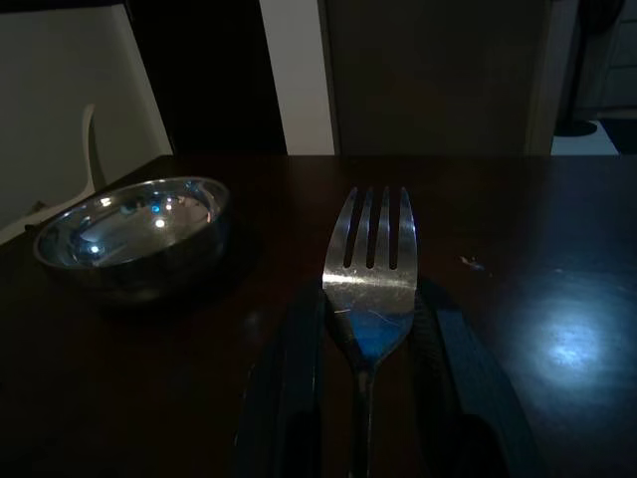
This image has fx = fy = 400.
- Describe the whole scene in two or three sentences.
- A dimly lit room shows a dark, glossy tabletop with a metal bowl on the left. In the foreground, a metal fork points upward between the dark fingers of a gripper. Pale wall sections and dark panels are visible in the background.
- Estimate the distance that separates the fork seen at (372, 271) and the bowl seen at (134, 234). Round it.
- 34 cm
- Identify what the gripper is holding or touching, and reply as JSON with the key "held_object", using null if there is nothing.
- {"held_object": "fork"}
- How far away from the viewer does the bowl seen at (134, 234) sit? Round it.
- 39 cm
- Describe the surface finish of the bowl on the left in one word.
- Shiny
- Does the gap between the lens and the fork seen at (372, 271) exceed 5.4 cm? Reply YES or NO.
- YES
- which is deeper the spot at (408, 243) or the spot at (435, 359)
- the spot at (408, 243)
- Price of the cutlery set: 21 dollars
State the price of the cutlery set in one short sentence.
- The cutlery set costs 21 dollars.
